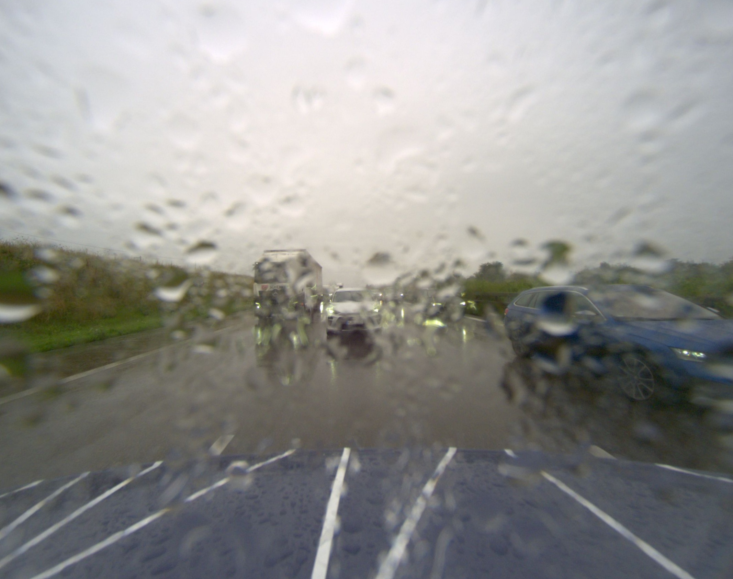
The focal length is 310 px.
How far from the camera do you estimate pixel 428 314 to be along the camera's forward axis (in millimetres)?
16136

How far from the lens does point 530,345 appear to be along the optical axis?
6340mm

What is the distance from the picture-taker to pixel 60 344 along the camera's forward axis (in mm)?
9155

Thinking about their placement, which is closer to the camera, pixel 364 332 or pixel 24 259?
pixel 364 332

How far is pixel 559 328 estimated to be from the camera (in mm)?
5413

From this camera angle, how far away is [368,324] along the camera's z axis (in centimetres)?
1023

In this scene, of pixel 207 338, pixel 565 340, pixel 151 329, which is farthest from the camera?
pixel 151 329

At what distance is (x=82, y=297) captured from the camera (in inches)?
601

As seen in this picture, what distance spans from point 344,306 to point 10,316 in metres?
12.6

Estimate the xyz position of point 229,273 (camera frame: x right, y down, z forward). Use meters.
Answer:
(-20.19, -2.37, 44.40)

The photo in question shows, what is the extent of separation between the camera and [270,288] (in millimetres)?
15878

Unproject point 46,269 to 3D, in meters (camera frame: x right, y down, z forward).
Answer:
(-15.88, -1.02, 14.52)

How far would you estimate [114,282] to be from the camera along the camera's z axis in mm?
19266

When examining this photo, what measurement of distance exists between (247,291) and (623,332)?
4061 cm

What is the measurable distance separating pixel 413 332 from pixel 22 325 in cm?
1463

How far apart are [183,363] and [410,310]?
639 inches

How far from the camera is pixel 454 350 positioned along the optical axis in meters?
8.15

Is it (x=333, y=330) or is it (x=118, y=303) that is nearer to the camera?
(x=333, y=330)

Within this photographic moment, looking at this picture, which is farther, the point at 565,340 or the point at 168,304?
the point at 168,304

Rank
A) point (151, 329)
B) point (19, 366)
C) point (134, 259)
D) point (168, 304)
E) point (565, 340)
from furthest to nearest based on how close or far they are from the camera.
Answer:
point (134, 259)
point (168, 304)
point (151, 329)
point (19, 366)
point (565, 340)

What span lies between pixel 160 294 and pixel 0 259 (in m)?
9.25

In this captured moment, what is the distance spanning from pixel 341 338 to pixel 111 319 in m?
13.6

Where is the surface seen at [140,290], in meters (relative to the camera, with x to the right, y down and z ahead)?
(-15.19, 0.04, 20.03)
